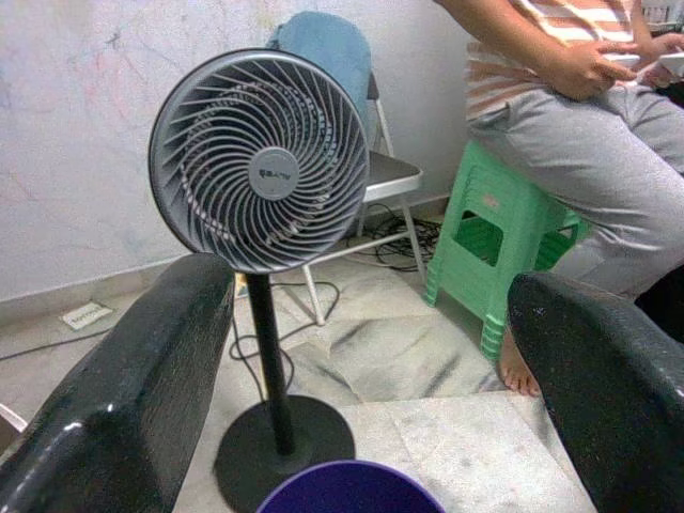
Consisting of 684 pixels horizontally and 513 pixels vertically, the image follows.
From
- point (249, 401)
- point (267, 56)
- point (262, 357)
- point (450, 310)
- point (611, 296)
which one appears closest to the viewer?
point (611, 296)

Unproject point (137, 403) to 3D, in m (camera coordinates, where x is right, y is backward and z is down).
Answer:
(-0.027, -0.057, 0.019)

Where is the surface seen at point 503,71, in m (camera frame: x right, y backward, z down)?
(0.321, -0.876, -0.378)

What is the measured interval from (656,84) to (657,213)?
35.2cm

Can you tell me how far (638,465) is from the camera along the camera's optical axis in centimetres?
6.3

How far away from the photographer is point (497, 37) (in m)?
0.801

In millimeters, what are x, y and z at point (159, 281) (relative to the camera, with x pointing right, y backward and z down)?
(-35, -82, 4)

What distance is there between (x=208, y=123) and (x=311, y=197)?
0.466 ft

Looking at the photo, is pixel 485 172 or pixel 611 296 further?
pixel 485 172

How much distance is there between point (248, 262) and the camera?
0.527 meters

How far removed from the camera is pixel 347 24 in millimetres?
1259

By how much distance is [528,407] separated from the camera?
3.292 ft

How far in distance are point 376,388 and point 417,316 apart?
0.295 metres

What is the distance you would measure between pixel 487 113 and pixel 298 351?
745mm

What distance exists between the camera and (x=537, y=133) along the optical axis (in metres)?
0.822

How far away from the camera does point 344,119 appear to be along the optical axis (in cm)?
51.6

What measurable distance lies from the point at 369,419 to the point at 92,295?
92.0 centimetres

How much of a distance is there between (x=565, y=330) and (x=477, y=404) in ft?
3.371

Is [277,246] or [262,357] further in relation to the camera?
[262,357]

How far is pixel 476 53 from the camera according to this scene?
0.926 meters

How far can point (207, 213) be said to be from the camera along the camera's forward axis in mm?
494

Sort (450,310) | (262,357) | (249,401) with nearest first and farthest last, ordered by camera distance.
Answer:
(262,357) < (249,401) < (450,310)
